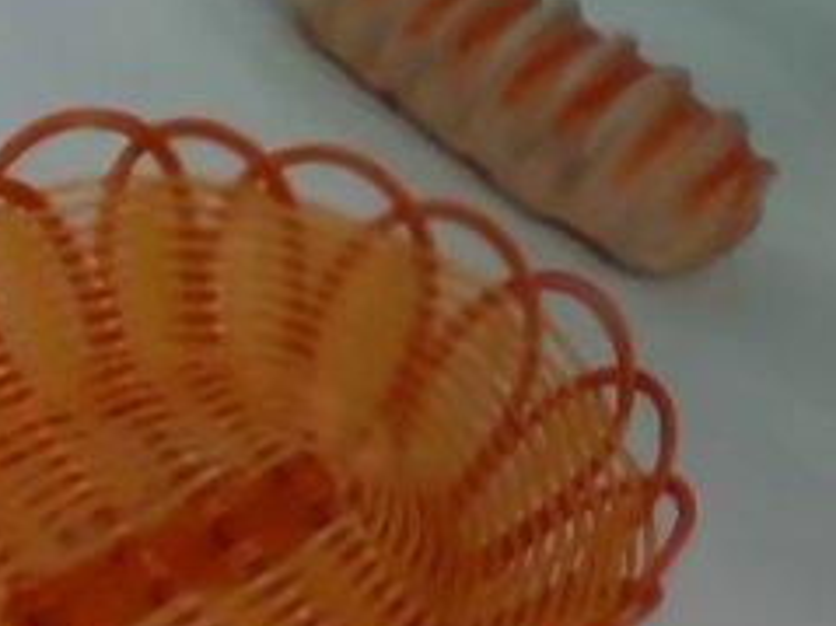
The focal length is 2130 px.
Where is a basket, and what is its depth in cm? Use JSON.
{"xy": [190, 491], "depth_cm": 37.0}
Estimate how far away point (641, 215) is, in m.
0.513
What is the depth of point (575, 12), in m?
0.552
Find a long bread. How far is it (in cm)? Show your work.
Position in the image: (526, 78)
Opposite edges: (468, 166), (576, 2)
Apparent size = √((576 − 468)² + (166 − 2)²) = 196 px
Actual size ≈ 5.2 cm
Distance from the camera = focal length × actual size ÷ apparent size = 2130 × 5.2 ÷ 196 = 56.5 cm
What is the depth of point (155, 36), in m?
0.530
